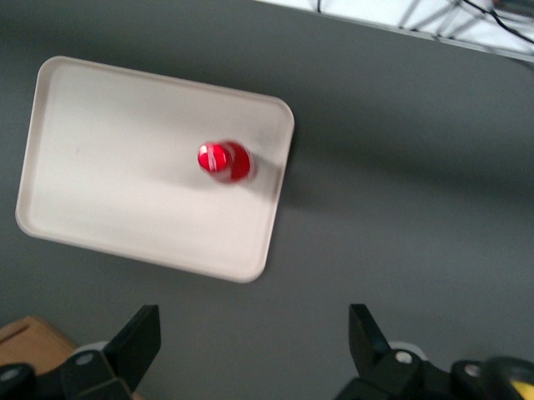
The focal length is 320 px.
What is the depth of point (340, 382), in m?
0.481
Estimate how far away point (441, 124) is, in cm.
45.8
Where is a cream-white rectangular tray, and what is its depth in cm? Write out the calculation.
Position in the image: (113, 182)
Endpoints: (27, 144), (279, 194)
Apparent size = √((279 - 27)² + (194 - 144)²) = 257 px
True size ≈ 38.3 cm
Distance from the camera = focal length · true size / apparent size = 320 · 38.3 / 257 = 47.7 cm
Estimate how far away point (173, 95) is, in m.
0.467
